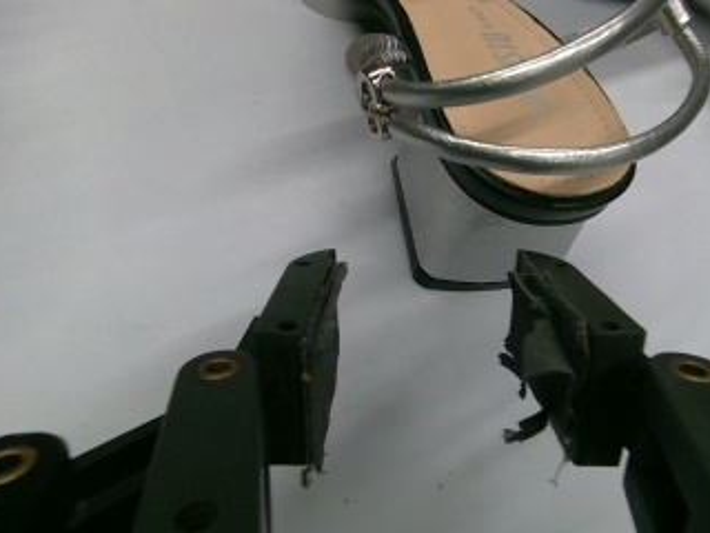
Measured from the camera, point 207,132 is 179 millimeters away.
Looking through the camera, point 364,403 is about 132 millimeters away.
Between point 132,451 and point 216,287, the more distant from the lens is point 216,287.
